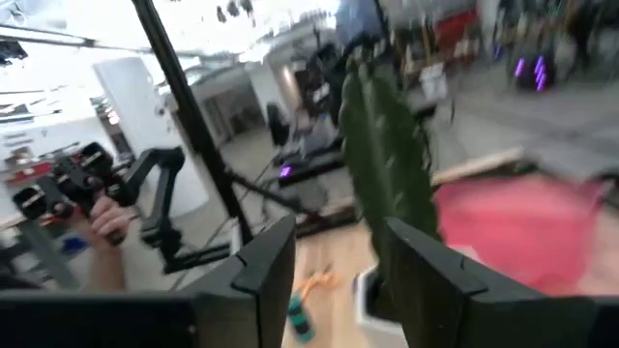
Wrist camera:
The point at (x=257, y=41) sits 14.6 ft from the camera.
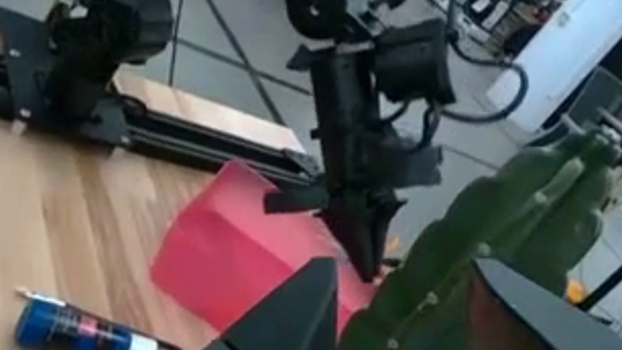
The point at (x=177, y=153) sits 2.6 ft from the camera.
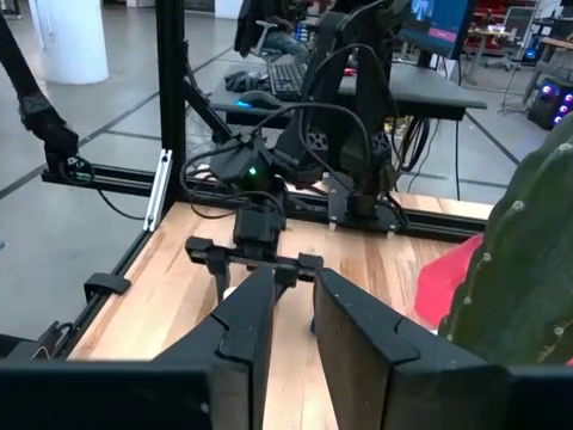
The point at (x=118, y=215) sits 7.5 ft from the camera.
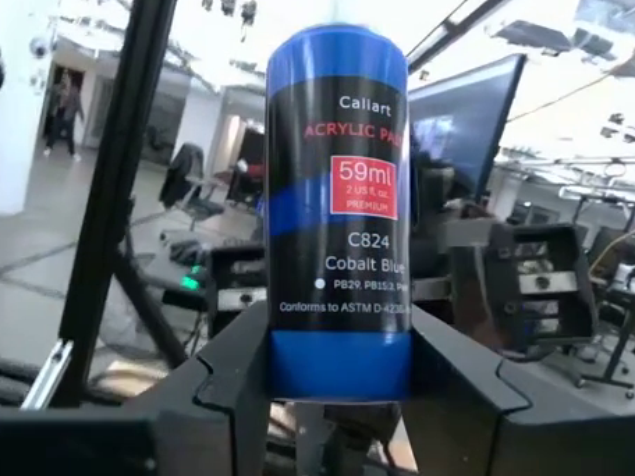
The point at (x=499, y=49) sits 12.3 ft from the camera.
